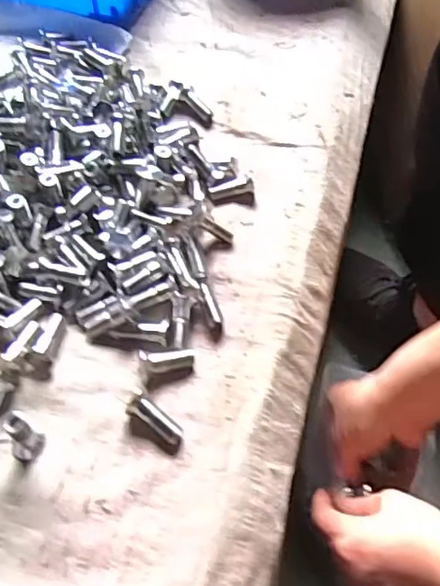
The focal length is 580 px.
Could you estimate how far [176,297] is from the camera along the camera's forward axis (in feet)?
1.291

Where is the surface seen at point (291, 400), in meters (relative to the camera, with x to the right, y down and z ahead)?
(0.045, 0.067, 0.385)

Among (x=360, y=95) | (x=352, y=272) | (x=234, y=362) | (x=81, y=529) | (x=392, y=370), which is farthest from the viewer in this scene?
(x=352, y=272)

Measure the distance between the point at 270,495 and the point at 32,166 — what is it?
0.280 metres

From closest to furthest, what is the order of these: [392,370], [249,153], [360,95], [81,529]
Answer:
[81,529] < [392,370] < [249,153] < [360,95]

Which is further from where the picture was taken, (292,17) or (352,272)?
(352,272)

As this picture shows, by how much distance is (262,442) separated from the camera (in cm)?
35.8

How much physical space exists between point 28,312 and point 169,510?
159 mm

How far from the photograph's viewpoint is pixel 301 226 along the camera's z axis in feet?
1.454

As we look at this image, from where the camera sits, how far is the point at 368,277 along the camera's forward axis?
27.95 inches

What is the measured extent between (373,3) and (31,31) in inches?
14.78

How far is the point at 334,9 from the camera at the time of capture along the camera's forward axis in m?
0.594

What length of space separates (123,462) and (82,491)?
0.088ft

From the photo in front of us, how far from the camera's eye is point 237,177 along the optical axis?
460 mm

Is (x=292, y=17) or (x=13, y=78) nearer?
(x=13, y=78)

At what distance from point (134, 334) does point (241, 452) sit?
10.1 cm

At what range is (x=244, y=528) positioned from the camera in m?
0.334

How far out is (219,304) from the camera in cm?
40.4

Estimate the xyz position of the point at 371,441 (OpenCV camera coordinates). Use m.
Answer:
(0.112, 0.108, 0.456)

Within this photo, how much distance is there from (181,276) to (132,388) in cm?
8.1

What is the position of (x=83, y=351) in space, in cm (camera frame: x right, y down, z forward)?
(-9.0, 3.7, 38.8)

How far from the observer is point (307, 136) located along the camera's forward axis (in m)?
0.493

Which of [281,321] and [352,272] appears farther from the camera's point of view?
[352,272]
